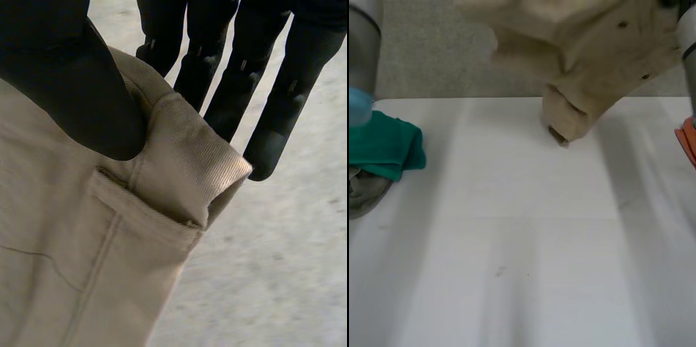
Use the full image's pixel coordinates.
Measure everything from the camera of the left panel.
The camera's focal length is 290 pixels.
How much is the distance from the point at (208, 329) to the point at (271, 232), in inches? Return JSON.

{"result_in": 8.5}

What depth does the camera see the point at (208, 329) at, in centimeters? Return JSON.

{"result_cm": 49.2}

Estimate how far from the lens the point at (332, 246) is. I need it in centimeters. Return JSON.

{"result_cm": 57.4}

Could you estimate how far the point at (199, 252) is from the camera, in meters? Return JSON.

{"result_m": 0.532}

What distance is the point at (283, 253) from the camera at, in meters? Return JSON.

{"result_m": 0.555}

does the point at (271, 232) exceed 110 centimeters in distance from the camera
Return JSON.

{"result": false}

